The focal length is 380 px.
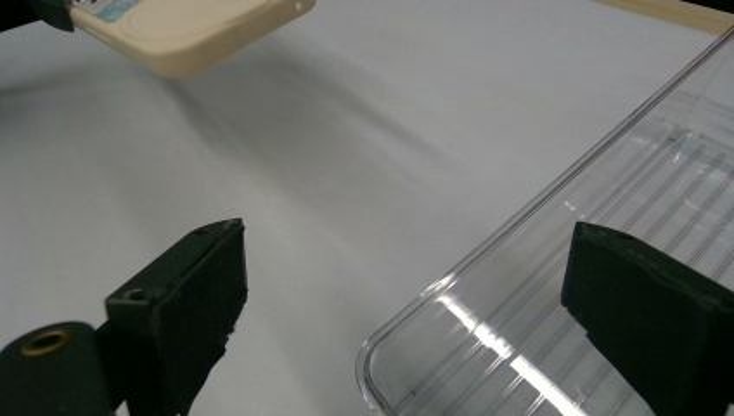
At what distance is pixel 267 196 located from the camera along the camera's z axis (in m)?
0.225

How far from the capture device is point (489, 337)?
16.1 cm

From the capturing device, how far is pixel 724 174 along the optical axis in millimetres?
198

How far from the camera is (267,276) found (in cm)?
19.2

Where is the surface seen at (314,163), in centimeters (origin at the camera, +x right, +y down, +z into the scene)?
(-3.3, -2.7, 23.7)

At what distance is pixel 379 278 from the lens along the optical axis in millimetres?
184

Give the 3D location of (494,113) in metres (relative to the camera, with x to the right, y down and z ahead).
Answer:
(0.084, -0.061, 0.246)

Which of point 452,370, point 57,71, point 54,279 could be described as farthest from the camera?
point 57,71

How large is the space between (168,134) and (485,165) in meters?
0.221

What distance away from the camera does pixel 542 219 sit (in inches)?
7.62

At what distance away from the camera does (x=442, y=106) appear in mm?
256

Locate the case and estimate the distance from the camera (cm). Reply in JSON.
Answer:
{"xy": [186, 26], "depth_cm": 14.4}

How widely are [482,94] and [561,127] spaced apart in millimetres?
57

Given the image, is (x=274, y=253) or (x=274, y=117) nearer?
(x=274, y=253)

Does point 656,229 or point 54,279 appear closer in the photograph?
point 656,229

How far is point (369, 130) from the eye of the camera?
9.79 inches

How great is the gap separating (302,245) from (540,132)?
15.9 cm

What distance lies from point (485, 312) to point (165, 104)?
27.9 cm
